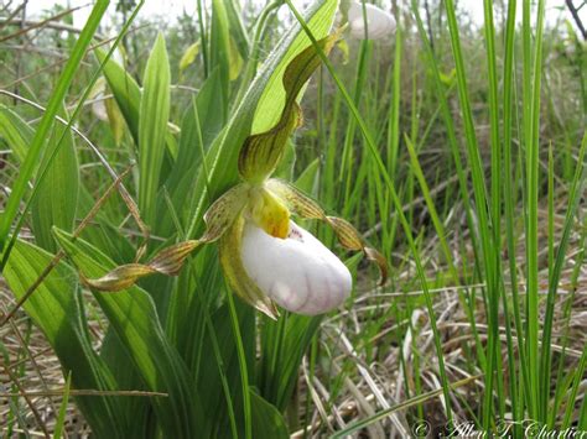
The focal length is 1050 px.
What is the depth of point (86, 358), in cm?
21.0
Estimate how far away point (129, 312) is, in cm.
20.2
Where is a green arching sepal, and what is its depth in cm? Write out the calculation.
Location: (290, 119)
Edges: (248, 181), (334, 34)
Size in the image = sqrt((334 - 248)^2 + (181 - 34)^2) = 170 px
Real size ≈ 3.1 cm
Distance = focal length * real size / size in the image = 1050 * 3.1 / 170 = 19.1 cm
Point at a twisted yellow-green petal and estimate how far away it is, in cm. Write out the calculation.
Location: (178, 250)
Edges: (98, 289), (248, 198)
Size in the image = sqrt((248 - 98)^2 + (289 - 198)^2) = 175 px
Real size ≈ 3.2 cm
Distance = focal length * real size / size in the image = 1050 * 3.2 / 175 = 19.2 cm
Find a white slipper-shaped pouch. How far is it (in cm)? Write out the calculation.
Location: (295, 270)
Edges: (242, 240), (346, 298)
Size in the image = sqrt((346 - 242)^2 + (298 - 240)^2) = 119 px
Real size ≈ 2.2 cm
Distance = focal length * real size / size in the image = 1050 * 2.2 / 119 = 19.4 cm
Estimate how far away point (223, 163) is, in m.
0.199
